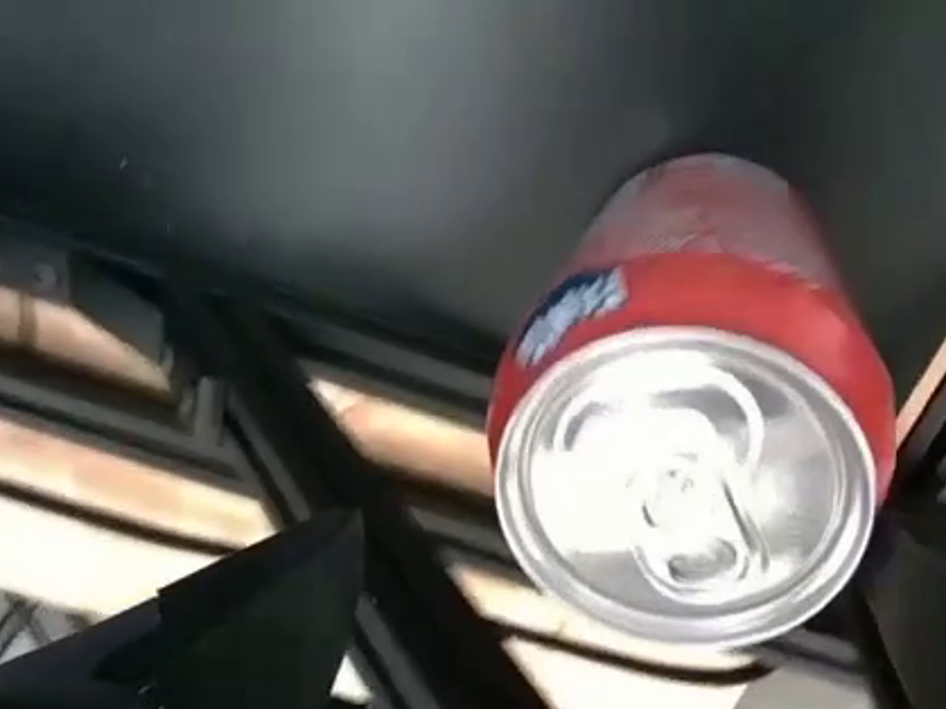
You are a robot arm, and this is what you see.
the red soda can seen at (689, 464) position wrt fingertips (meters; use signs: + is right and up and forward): 0.009, 0.016, -0.008
